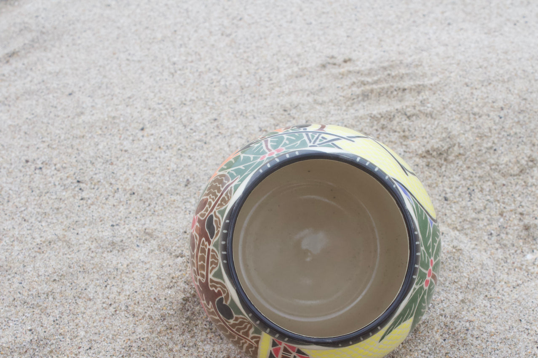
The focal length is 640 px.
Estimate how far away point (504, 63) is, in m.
0.504
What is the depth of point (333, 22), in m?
0.533
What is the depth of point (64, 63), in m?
0.512
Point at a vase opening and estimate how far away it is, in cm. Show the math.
Pixel: (320, 248)
Opposite edges: (291, 163), (351, 333)
Apparent size = √((351 - 291)² + (333 - 163)²) = 180 px
Physical size ≈ 11.0 cm
Depth = focal length × physical size / apparent size = 640 × 11.0 / 180 = 39.1 cm
